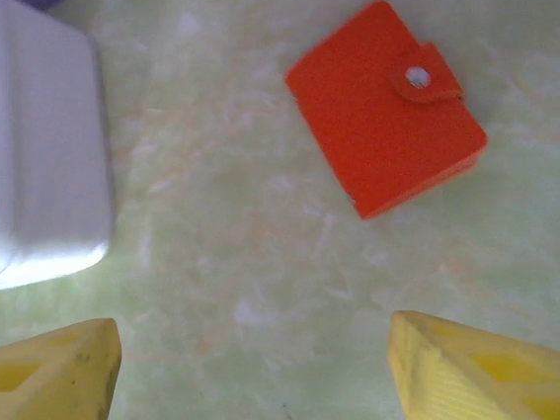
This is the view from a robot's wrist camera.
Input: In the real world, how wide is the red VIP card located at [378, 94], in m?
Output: 0.078
